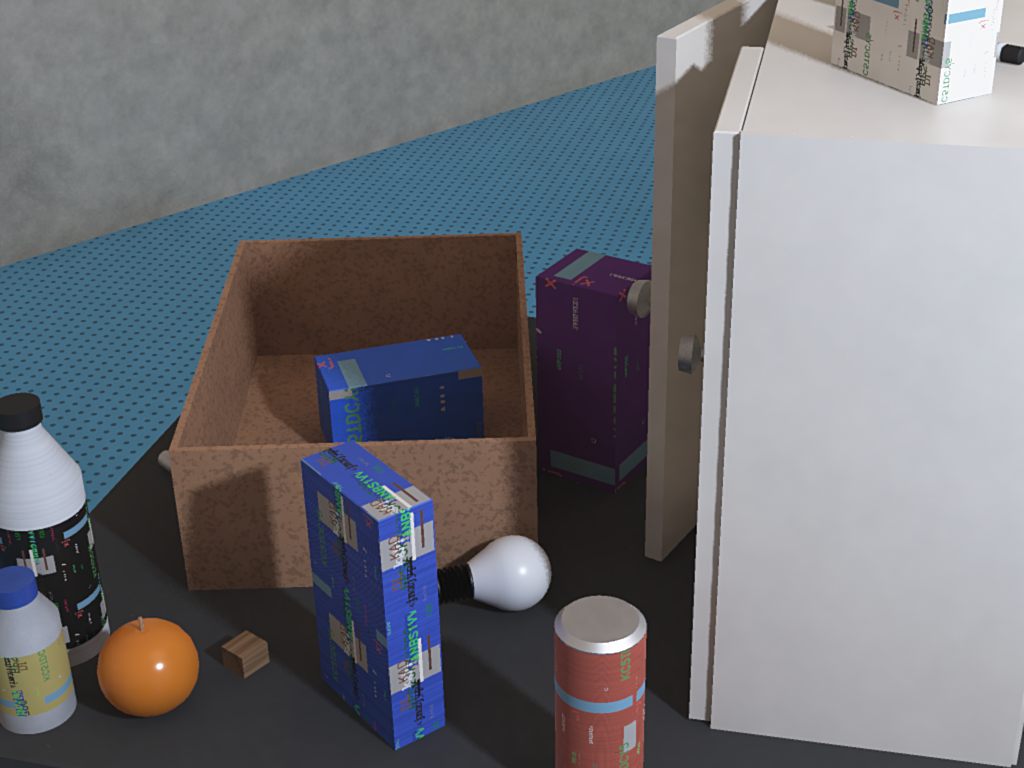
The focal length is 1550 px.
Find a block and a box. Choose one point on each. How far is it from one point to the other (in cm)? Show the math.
Block: pixel (245, 654), depth ~ 105.6 cm
Box: pixel (375, 591), depth ~ 94.2 cm
Difference across the image ~ 11.4 cm
Depth difference = 105.6 - 94.2 = 11.4 cm
Distance = sqrt(difference across the image**2 + depth difference**2) = sqrt(11.4**2 + 11.4**2) = 16.1 cm
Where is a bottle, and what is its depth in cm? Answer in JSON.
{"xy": [31, 657], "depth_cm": 98.8}
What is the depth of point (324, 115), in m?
4.301
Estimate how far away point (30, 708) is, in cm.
100.5
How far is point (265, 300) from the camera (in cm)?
145.3
